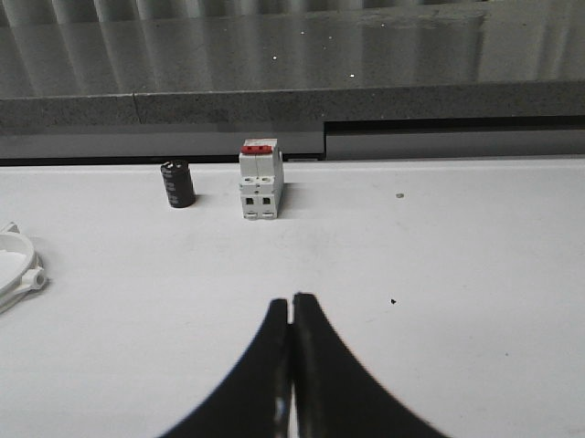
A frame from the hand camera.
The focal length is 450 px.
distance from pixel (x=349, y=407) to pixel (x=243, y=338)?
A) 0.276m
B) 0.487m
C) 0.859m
A) 0.276m

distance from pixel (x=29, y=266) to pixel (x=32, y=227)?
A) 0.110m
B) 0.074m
A) 0.110m

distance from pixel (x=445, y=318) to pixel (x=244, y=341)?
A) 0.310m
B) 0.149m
B) 0.149m

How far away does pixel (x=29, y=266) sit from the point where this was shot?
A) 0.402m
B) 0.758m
A) 0.402m

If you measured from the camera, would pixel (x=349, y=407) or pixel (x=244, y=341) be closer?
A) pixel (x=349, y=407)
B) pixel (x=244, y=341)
A) pixel (x=349, y=407)

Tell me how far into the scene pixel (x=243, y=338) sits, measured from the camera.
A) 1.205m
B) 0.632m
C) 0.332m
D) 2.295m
C) 0.332m

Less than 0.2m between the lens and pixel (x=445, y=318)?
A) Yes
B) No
B) No

